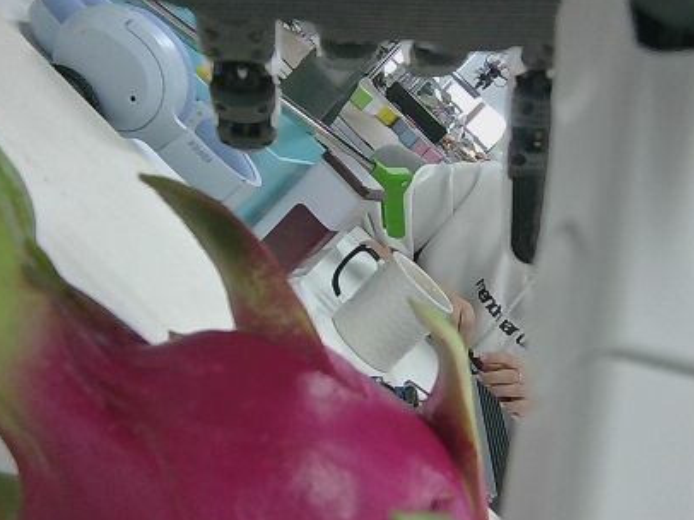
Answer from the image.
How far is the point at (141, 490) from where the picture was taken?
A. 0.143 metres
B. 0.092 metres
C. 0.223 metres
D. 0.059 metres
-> A
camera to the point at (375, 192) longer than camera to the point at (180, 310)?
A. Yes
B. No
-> A
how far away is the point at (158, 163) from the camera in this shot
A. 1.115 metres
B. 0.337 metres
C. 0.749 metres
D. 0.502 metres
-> D
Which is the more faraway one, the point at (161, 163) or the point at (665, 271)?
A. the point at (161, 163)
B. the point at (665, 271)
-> A
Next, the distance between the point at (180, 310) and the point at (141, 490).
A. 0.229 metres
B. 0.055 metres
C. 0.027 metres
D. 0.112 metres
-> A
